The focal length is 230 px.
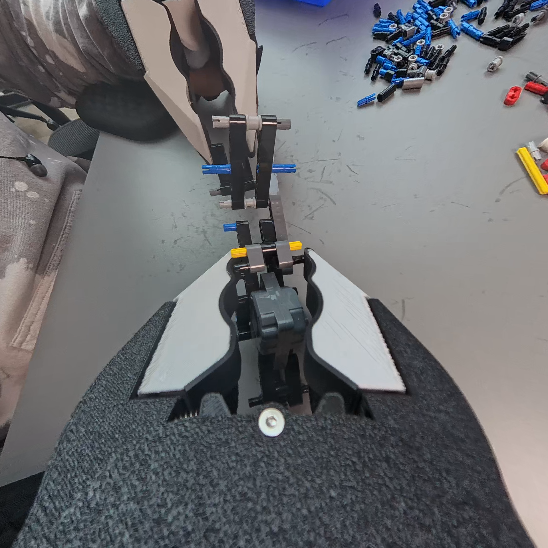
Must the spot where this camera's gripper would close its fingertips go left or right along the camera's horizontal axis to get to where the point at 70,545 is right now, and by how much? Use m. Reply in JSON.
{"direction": "left", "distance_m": 0.032}

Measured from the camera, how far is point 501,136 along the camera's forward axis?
17.9cm

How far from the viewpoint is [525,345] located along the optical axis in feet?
0.446

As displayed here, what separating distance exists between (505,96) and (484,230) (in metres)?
0.126

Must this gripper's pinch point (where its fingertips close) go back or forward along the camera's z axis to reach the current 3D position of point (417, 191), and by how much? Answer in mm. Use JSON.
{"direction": "forward", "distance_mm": 28}

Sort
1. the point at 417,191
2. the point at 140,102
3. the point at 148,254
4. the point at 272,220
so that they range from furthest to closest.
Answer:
the point at 140,102 > the point at 148,254 > the point at 417,191 > the point at 272,220

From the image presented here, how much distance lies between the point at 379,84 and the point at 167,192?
236 mm

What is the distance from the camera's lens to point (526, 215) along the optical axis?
6.20 inches

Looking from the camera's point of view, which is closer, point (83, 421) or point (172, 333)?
point (83, 421)

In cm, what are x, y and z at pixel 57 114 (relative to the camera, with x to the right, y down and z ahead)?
(-53.9, -39.7, 57.4)

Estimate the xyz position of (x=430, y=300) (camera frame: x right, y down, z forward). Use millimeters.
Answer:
(105, 18, 155)

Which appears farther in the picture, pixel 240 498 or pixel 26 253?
pixel 26 253

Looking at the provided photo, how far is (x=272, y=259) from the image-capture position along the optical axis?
5.23 inches

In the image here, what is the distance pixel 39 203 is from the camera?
234 millimetres

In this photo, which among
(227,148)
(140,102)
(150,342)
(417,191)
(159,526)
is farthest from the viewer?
(140,102)

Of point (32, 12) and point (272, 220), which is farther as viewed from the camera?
point (32, 12)

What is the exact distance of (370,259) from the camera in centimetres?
17.3

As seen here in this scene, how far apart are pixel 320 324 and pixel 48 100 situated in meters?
0.470

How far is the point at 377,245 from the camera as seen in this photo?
0.175 metres

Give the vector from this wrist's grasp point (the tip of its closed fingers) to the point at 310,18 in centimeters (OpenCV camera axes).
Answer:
(4.4, -29.5, 12.6)

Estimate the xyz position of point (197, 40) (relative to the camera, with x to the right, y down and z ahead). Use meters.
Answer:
(-0.056, -0.173, 0.170)

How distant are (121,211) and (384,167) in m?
0.264

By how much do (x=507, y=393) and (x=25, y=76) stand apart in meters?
0.561

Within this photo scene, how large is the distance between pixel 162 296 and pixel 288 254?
135 mm

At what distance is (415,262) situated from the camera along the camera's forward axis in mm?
164

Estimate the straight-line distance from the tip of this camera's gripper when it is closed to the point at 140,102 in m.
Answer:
0.269

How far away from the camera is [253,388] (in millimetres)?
162
